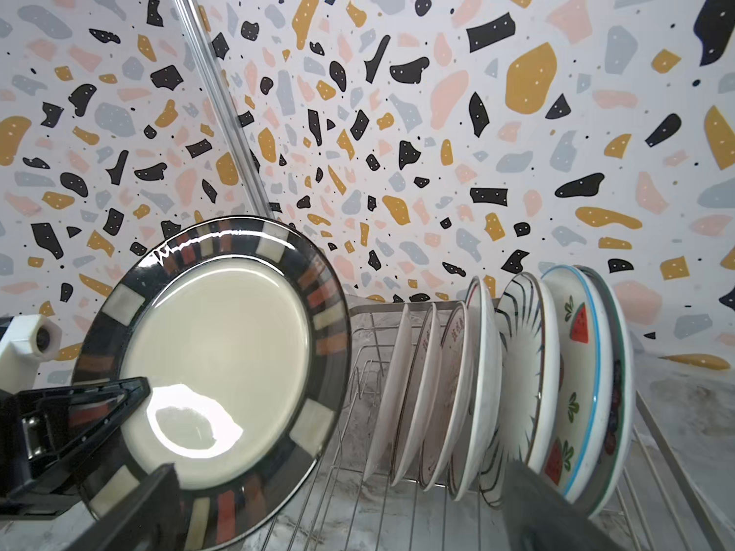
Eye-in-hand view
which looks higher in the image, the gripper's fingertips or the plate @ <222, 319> The plate @ <222, 319> is higher in the image.
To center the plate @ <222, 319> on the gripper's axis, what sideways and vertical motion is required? Shift 9.0 cm left and 4.7 cm down.
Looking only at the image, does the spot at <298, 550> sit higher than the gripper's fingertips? No.
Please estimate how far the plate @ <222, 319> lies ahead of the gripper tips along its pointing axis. 16.1 cm ahead.
